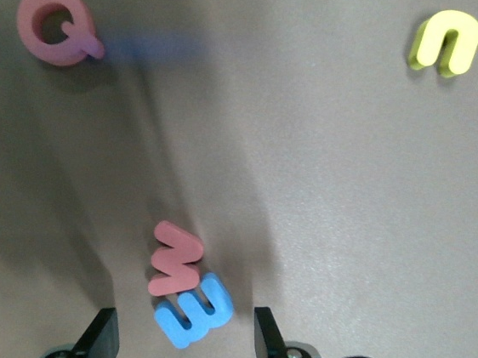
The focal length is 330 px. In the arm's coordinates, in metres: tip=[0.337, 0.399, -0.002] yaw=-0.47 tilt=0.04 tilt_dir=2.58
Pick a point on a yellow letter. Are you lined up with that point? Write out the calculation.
Yellow letter: pixel (454, 25)
Spot straight below the gripper: (186, 319)
Gap right in the picture ≈ 0.119 m
Gap up in the picture ≈ 0.136 m
Picture right, in the arm's axes = (cos(yaw), sin(yaw)) = (cos(-0.47), sin(-0.47)) = (0.892, -0.453)
Picture up, in the arm's axes = (-sin(yaw), cos(yaw)) = (0.453, 0.892)
Move = gap right × picture right + gap up × picture up = 0.119 × (0.892, -0.453) + 0.136 × (0.453, 0.892) = (0.168, 0.067) m
Goal = tip + move = (0.337, 0.399) + (0.168, 0.067) = (0.505, 0.466) m
Distance to move = √(0.168² + 0.067²) = 0.181 m
Lined up (within 0.02 m)? 0.181 ≥ 0.02, so no
